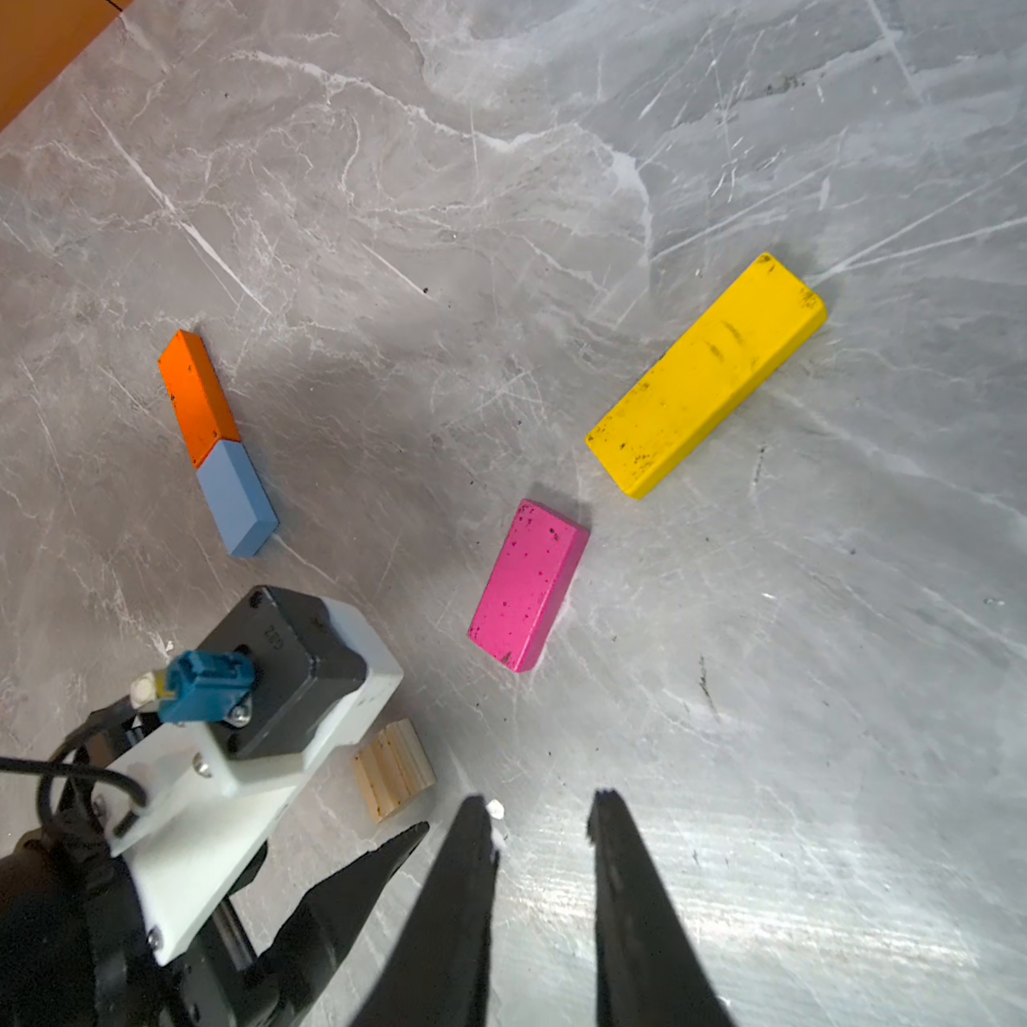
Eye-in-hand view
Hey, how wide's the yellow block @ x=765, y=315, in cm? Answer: 3.2 centimetres
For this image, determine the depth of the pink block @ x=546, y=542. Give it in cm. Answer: 23.3 centimetres
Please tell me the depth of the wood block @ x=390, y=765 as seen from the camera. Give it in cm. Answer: 25.9 centimetres
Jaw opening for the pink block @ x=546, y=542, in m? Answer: 0.031 metres
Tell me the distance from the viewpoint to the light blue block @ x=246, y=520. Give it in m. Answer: 0.323 metres
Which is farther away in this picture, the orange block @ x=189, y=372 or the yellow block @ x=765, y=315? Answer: The orange block
